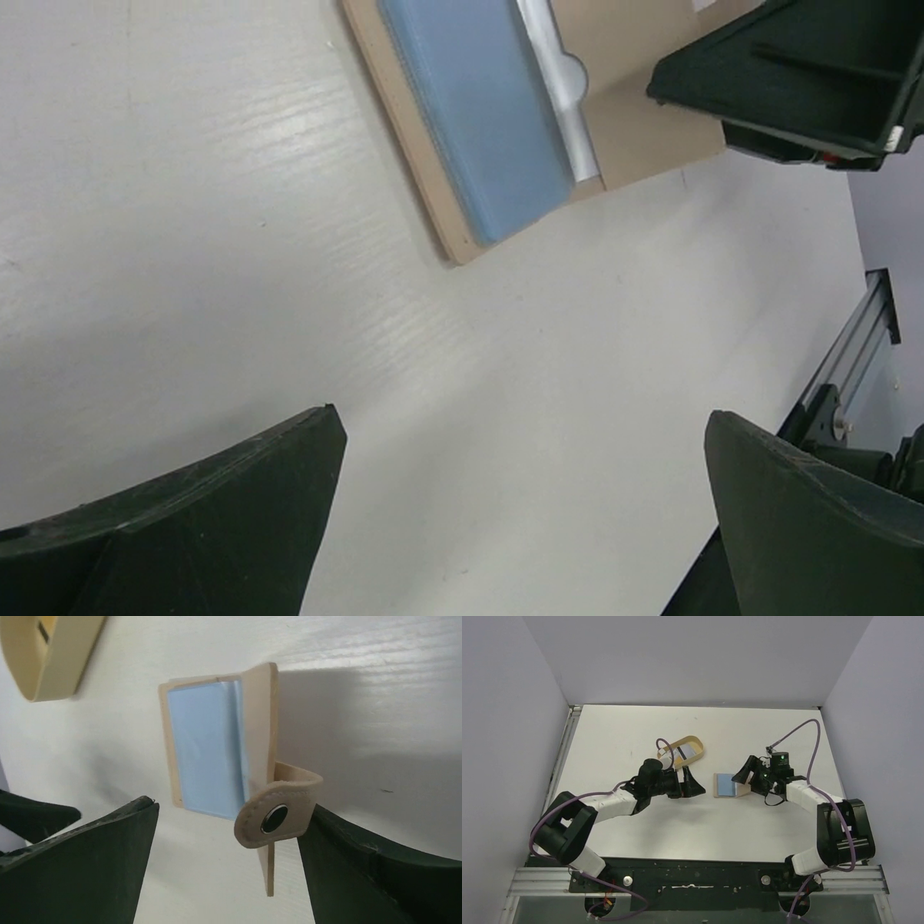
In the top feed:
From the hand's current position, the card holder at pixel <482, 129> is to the left.
